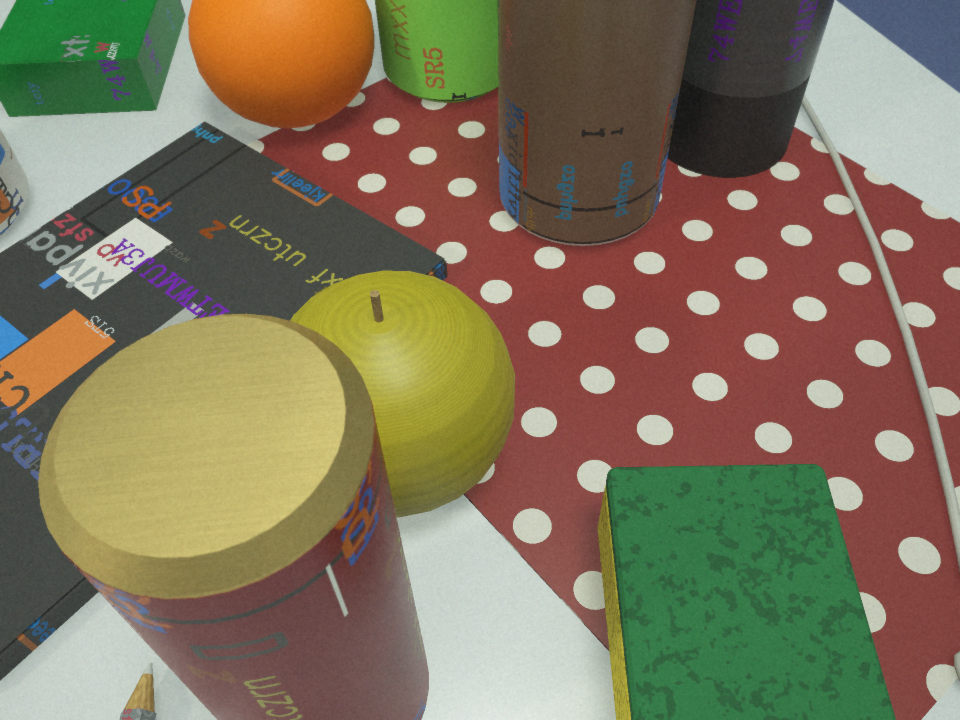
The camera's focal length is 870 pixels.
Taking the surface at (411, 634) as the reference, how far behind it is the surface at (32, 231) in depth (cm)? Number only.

16.3

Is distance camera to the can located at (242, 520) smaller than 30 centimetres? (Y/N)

Y

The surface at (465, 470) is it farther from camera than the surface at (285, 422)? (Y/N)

Y

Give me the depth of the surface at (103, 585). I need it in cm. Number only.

12.6

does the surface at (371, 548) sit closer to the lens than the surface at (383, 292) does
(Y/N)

Y

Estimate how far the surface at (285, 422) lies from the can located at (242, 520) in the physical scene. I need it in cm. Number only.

1.7

